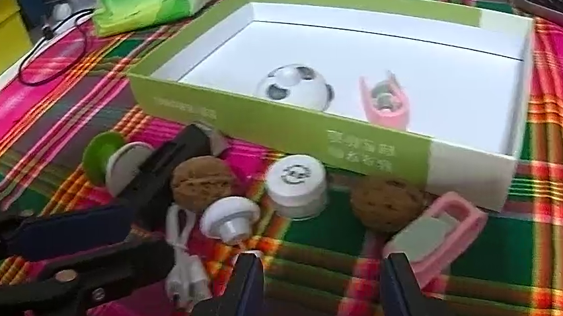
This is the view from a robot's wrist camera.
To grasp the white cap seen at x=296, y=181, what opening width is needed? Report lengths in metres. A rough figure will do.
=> I'd estimate 0.03 metres.
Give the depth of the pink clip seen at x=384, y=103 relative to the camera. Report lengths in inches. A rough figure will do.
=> Maybe 9 inches.
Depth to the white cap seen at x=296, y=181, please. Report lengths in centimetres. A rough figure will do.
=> I'd say 18 centimetres.
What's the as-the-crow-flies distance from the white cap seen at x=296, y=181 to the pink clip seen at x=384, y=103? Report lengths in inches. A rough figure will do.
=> About 3 inches.
